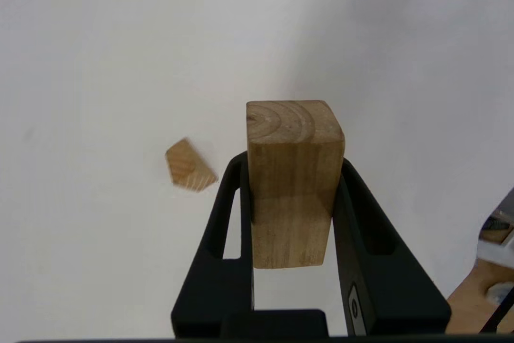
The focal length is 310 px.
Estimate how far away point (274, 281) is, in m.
0.329
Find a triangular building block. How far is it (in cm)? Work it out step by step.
Pixel: (188, 166)
Endpoints: (170, 147), (203, 189)
Span in pixels = √((203 - 170)² + (189 - 147)²) = 53 px
Actual span ≈ 4.8 cm
Distance = focal length × actual span / span in pixels = 310 × 4.8 / 53 = 28.1 cm
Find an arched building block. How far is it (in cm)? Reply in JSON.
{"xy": [293, 181], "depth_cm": 9.9}
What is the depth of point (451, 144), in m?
0.251
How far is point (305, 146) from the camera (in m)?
0.092
